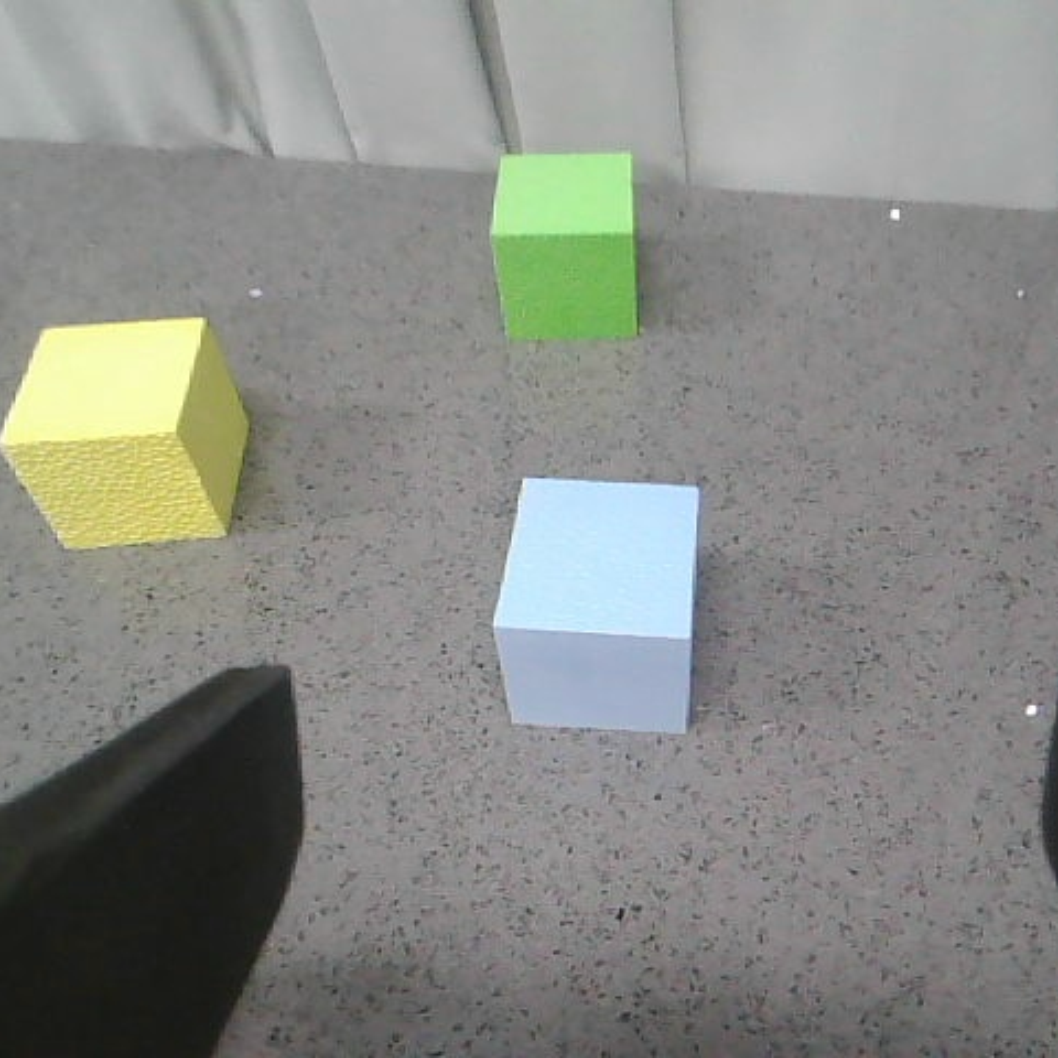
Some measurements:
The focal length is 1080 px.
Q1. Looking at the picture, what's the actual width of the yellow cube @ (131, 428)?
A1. 90 mm

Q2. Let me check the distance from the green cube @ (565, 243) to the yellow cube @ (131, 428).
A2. 182 mm

